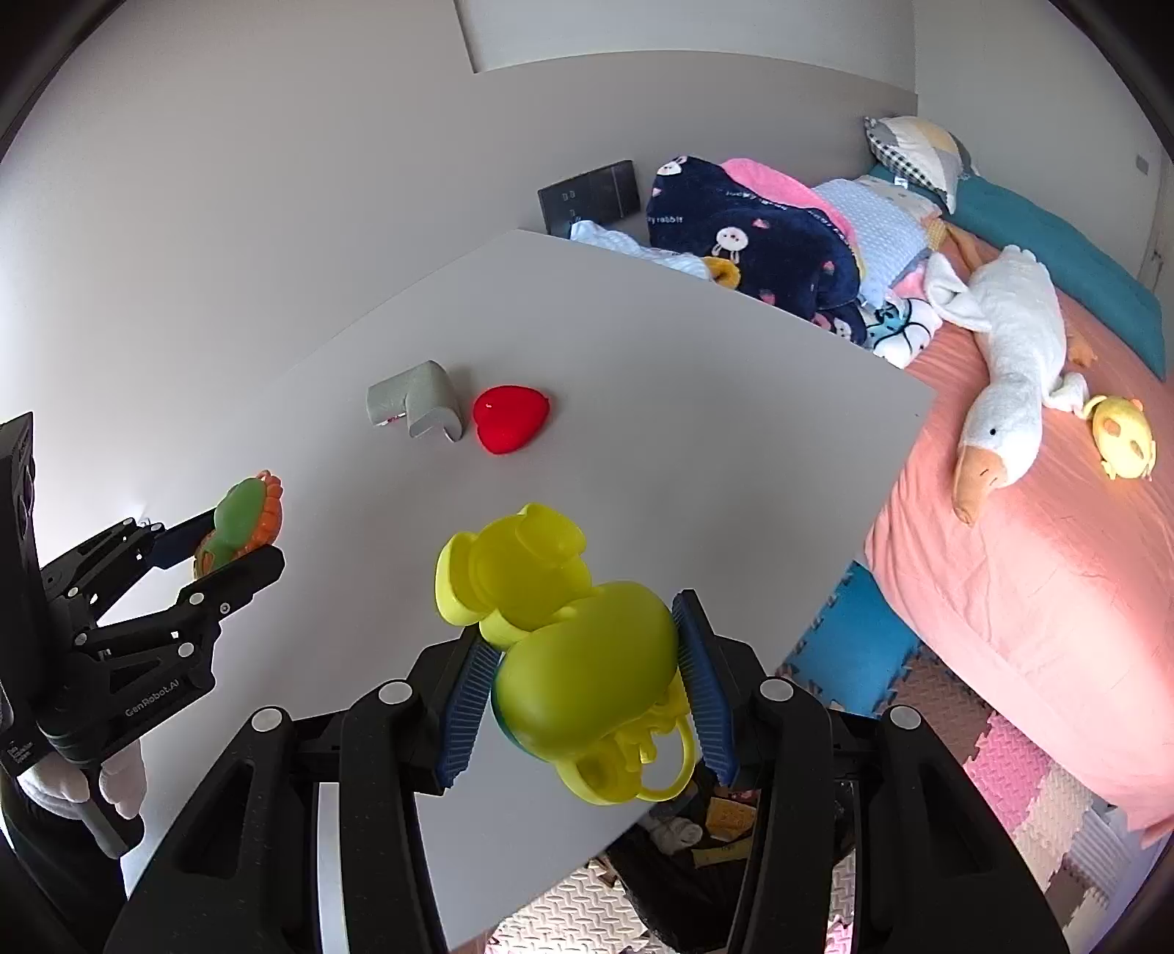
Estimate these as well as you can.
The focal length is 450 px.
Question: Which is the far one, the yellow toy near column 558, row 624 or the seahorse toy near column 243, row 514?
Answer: seahorse toy

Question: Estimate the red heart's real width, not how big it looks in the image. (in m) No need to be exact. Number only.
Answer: 0.05

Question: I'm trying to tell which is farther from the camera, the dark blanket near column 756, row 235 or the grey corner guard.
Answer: dark blanket

